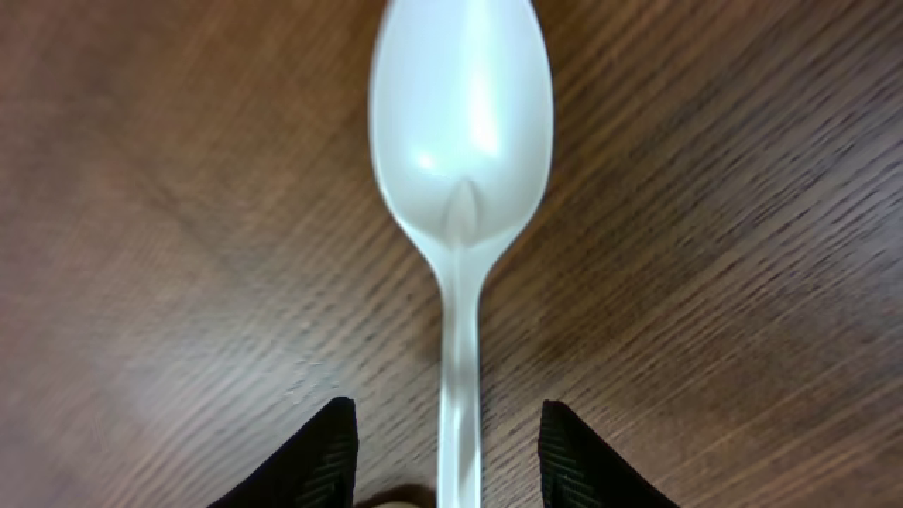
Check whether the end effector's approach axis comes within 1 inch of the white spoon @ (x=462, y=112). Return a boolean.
false

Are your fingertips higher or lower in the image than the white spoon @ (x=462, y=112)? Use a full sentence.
In the image, the fingertips appear lower than the white spoon @ (x=462, y=112).

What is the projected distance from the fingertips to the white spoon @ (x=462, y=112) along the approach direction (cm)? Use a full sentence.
The along-axis distance from the fingertips to the white spoon @ (x=462, y=112) works out to 2.7 centimetres.

